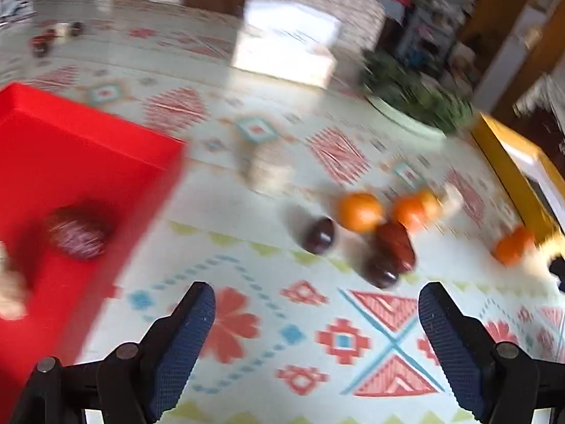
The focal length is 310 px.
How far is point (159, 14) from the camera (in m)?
0.50
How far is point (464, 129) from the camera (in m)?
0.58
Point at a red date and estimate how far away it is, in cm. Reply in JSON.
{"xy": [395, 242], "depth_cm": 24.2}
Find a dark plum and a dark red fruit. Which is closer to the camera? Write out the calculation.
Dark plum: pixel (318, 234), depth ≈ 22.7 cm
Dark red fruit: pixel (75, 233), depth ≈ 14.6 cm
Compare the depths: 14.6 < 22.7
Closer: dark red fruit
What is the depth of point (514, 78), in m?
2.36
